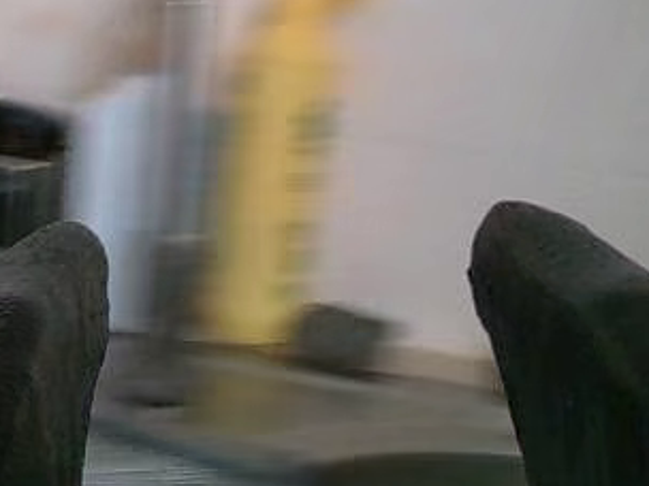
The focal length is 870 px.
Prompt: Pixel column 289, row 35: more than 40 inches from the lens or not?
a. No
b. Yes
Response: a. No

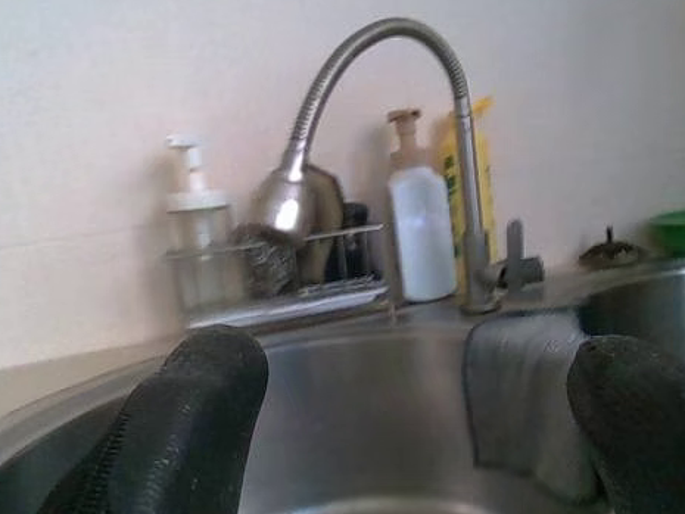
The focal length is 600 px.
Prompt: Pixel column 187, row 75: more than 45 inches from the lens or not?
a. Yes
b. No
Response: b. No

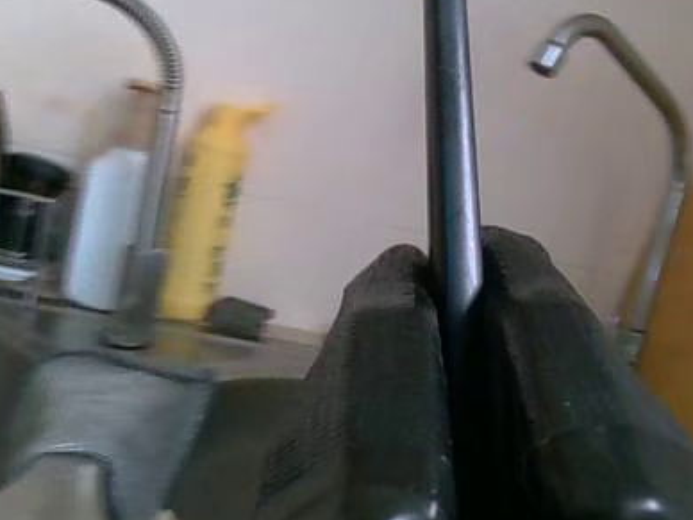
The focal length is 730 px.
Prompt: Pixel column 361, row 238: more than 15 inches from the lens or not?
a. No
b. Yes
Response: b. Yes

